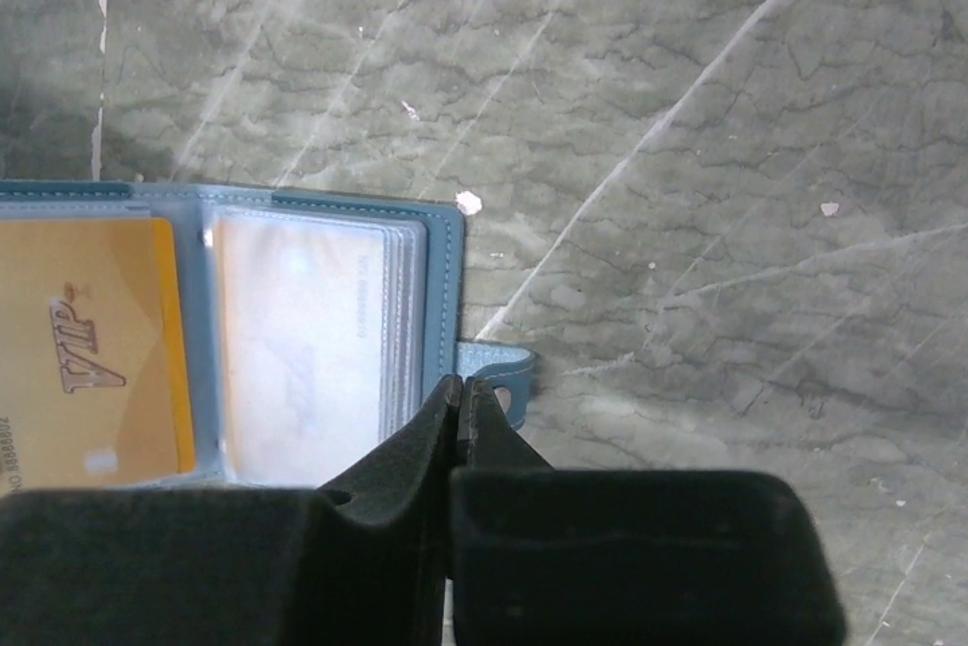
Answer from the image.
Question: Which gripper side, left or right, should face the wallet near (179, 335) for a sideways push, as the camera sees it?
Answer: left

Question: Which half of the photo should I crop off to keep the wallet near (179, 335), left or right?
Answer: right

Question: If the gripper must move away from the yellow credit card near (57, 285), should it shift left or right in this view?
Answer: right

